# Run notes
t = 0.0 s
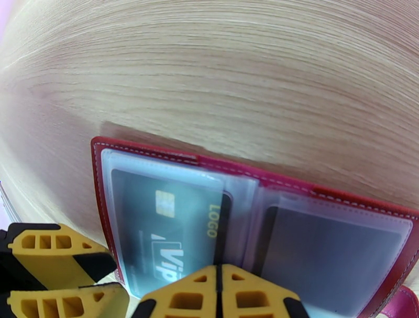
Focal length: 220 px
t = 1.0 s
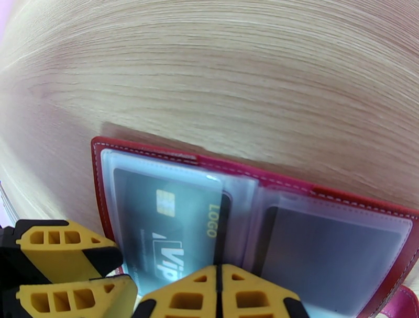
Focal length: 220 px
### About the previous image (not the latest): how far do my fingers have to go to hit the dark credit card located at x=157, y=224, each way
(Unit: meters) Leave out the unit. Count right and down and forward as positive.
[-0.028, -0.020, +0.011]

